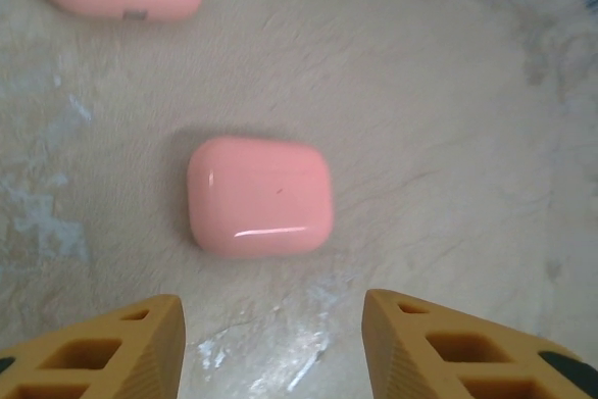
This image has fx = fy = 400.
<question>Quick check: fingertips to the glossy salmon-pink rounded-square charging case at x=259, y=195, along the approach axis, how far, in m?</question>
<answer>Approximately 0.054m</answer>
